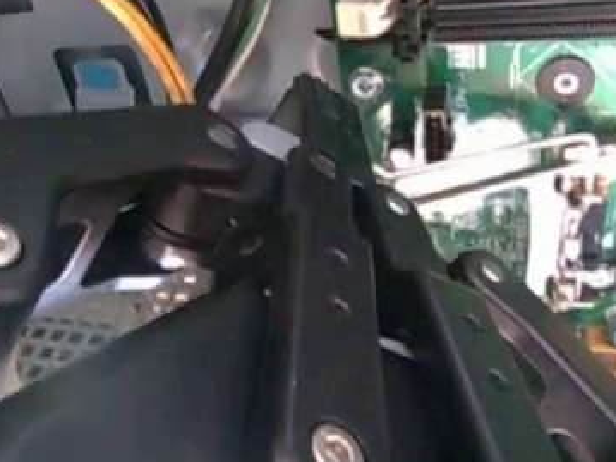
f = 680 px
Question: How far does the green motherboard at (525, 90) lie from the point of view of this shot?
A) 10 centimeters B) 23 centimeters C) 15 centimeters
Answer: C

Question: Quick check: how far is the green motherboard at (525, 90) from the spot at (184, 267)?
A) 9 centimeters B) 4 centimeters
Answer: A

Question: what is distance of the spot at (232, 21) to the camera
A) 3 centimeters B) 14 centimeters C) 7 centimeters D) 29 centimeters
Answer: B

